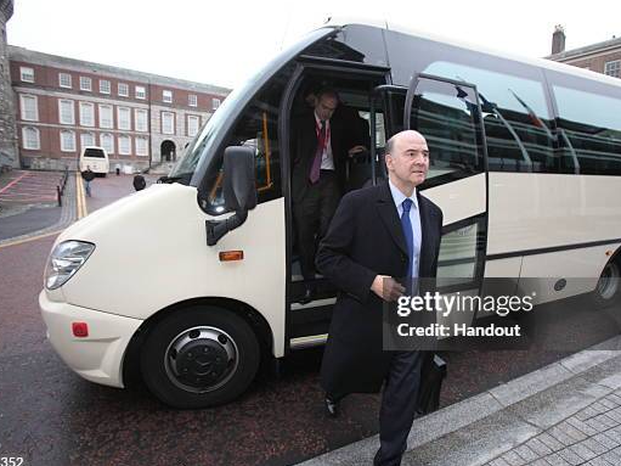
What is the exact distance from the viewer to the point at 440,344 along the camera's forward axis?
412 centimetres

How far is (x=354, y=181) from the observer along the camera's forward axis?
3.78 metres

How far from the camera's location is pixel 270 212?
9.49ft

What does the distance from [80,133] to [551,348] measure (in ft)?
203

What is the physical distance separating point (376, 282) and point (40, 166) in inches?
2347

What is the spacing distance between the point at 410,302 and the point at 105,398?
2.57m

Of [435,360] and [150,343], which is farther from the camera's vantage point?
[150,343]

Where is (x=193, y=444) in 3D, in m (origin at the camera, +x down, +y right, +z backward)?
(1.40, -0.77, -2.64)

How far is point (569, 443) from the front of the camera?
2.51 m

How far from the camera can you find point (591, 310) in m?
5.26

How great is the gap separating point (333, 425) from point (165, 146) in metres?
65.6

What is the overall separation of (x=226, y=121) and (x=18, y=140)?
61.0 metres

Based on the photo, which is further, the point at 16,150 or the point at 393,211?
the point at 16,150

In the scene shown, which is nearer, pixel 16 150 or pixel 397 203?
pixel 397 203

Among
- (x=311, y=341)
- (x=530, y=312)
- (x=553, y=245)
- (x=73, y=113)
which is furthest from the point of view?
(x=73, y=113)

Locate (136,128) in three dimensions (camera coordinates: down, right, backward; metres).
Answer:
(-15.48, -25.69, -58.67)

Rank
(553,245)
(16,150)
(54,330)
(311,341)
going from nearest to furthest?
(54,330)
(311,341)
(553,245)
(16,150)

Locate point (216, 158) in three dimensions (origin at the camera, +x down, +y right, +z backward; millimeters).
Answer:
(-522, -657, -2783)

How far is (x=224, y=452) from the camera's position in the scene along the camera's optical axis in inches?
101

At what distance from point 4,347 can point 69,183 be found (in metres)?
28.9

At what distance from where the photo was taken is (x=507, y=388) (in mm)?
3228

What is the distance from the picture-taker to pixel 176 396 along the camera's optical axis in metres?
2.95

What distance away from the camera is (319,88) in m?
3.41
